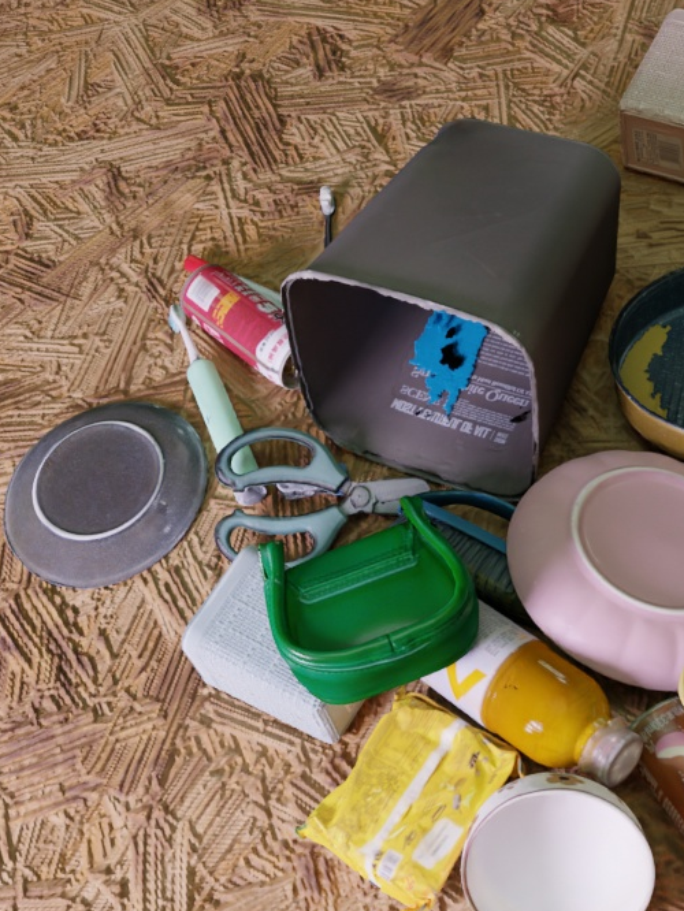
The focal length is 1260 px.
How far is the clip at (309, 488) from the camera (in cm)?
98.6
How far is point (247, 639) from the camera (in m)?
0.833
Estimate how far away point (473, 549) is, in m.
0.874
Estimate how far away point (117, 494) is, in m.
1.016
